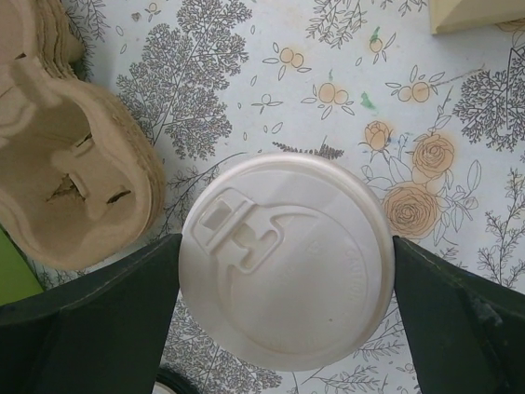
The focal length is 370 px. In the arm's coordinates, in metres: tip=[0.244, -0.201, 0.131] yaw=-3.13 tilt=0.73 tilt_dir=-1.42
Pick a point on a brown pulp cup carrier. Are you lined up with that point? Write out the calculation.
Brown pulp cup carrier: pixel (84, 187)
Going straight down, the gripper lands at: (287, 244)
Offset right in the picture: about -0.157 m
Offset up in the picture: about 0.010 m
Picture right, in the arm's axes = (cos(yaw), sin(yaw)) = (cos(-3.13), sin(-3.13)) = (-1.000, -0.012)
Picture up, in the arm's axes = (-sin(yaw), cos(yaw)) = (0.012, -1.000)
Move = offset right * picture right + offset up * picture up = -0.157 * (-1.000, -0.012) + 0.010 * (0.012, -1.000) = (0.157, -0.008) m
Goal = tip + move = (0.244, -0.201) + (0.157, -0.008) = (0.401, -0.209) m
Length of the move = sqrt(0.157^2 + (-0.008)^2) = 0.157 m
Lined up (within 0.02 m)? 0.157 >= 0.02, so no
